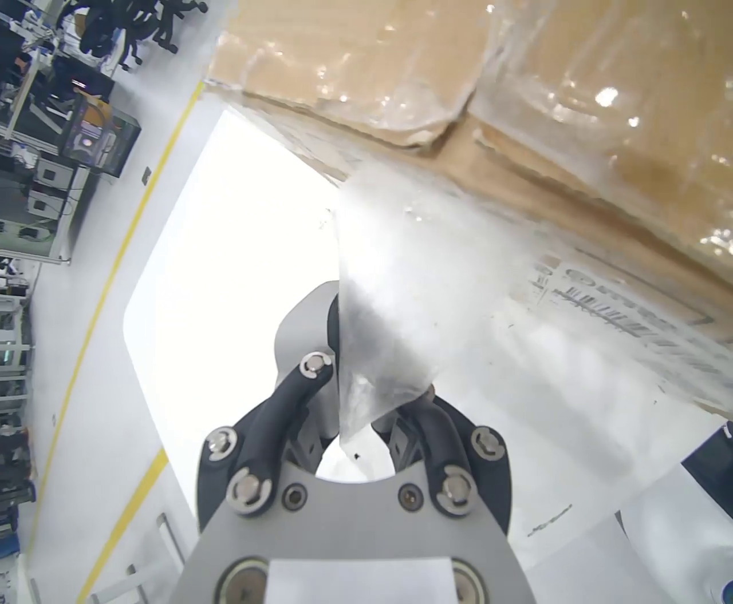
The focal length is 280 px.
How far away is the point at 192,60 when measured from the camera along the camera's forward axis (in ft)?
5.704

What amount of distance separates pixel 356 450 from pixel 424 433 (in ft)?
0.629

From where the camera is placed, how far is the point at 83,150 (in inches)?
74.33

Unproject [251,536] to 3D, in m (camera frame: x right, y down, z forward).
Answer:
(-0.021, 0.046, 0.052)

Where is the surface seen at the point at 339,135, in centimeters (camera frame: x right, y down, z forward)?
(-0.4, -4.7, 7.5)

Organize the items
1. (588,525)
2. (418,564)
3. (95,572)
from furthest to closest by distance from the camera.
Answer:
(95,572)
(588,525)
(418,564)

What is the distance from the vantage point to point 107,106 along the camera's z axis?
1.882m

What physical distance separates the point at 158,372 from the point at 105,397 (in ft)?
6.928

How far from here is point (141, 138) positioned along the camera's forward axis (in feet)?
6.472

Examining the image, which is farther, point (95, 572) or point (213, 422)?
point (95, 572)

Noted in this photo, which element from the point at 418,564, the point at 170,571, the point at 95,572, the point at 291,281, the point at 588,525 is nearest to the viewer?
the point at 418,564

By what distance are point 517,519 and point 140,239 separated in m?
2.315

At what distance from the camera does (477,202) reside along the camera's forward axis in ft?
0.207

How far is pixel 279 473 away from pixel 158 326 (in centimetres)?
46.0

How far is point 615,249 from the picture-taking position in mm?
46

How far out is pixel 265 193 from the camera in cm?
32.2

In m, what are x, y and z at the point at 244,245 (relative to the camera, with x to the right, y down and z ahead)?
(-0.137, -0.074, 0.332)

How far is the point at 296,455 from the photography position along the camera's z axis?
0.079 meters

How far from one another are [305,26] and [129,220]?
250.1cm

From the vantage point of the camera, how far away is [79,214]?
250.9 cm

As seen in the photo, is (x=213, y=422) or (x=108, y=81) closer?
(x=213, y=422)

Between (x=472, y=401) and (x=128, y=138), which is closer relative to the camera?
(x=472, y=401)

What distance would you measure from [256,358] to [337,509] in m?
0.273
